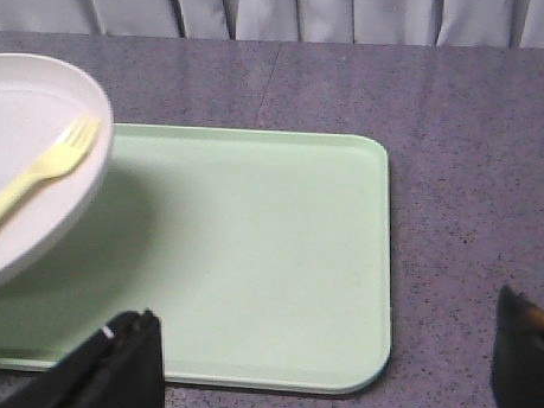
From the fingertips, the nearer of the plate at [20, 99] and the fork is the fork.
